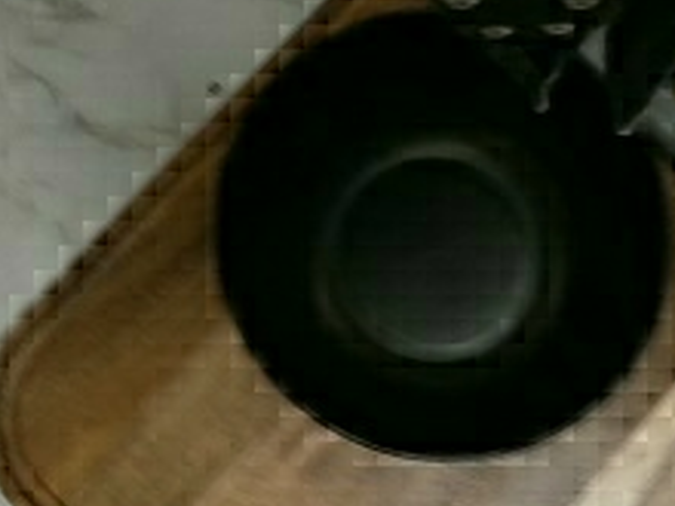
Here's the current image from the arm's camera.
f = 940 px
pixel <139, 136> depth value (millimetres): 446
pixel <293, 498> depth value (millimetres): 397
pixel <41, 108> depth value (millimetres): 452
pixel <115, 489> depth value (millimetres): 403
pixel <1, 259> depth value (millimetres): 439
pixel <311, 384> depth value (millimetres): 355
